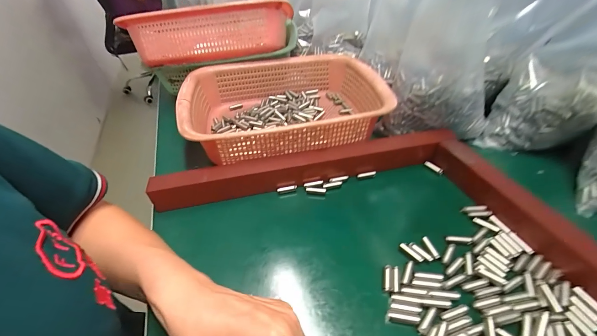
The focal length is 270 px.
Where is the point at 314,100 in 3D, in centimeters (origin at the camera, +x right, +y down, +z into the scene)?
(3.0, -12.5, 49.6)

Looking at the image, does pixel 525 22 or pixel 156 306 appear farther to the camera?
pixel 525 22

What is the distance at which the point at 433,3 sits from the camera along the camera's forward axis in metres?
0.343

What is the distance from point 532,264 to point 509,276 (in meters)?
0.029

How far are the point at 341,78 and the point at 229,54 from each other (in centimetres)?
20.5

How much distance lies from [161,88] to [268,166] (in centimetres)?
33.4

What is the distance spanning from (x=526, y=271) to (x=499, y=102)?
0.254 m

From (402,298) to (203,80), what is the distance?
431mm

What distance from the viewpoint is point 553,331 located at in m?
0.213

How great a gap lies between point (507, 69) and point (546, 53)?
6.2 cm

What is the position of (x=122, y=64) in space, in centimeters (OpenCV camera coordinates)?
(-133.4, -78.1, 203.2)

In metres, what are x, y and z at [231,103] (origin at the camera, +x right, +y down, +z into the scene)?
(-0.124, -0.119, 0.494)

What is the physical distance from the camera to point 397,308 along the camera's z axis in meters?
0.235

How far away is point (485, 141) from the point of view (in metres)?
0.401

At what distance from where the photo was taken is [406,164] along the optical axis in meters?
0.370

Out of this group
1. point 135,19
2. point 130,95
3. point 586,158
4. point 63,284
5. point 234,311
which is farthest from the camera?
point 130,95

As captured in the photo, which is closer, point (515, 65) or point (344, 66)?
point (515, 65)

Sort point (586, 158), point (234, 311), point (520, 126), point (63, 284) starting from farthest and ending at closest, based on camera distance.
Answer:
point (520, 126), point (586, 158), point (234, 311), point (63, 284)

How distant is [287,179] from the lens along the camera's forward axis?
342 mm

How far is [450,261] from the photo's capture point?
0.863ft

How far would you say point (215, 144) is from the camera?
0.332 meters

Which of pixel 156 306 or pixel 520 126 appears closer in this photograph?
pixel 156 306

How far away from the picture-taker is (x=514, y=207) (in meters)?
0.278
